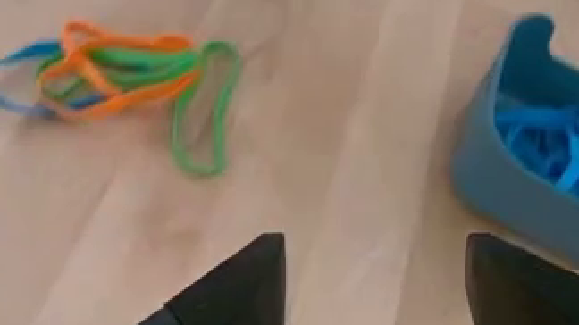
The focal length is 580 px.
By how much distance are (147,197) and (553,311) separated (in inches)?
8.34

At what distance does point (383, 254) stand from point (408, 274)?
1.5 cm

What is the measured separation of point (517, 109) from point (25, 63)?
256mm

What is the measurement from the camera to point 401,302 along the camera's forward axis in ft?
0.866

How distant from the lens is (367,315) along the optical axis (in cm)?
25.8

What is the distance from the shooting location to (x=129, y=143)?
272 millimetres

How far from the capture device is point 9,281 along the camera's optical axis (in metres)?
0.234

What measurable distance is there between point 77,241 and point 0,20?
0.396 feet

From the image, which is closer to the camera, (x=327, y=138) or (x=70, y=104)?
(x=70, y=104)

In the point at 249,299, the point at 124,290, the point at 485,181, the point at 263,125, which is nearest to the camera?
the point at 249,299

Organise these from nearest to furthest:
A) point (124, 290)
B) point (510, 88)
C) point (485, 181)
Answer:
point (124, 290)
point (485, 181)
point (510, 88)

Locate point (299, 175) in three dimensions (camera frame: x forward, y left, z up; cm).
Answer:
(28.4, -0.5, -0.7)

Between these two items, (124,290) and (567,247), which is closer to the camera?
(124,290)

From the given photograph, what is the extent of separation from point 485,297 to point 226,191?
0.607ft

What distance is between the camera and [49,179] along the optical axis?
0.840 ft

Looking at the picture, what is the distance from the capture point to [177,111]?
0.933 ft

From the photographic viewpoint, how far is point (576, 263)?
0.957ft

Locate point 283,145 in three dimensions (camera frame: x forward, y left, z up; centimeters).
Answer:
(29.0, 0.3, 0.8)

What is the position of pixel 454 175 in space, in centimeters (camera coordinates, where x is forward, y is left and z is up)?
(29.3, -8.5, -0.7)

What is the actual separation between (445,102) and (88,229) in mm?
200

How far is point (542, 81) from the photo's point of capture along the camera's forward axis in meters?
0.316

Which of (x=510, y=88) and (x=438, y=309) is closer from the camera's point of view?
(x=438, y=309)

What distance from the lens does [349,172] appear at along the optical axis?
29.0 centimetres
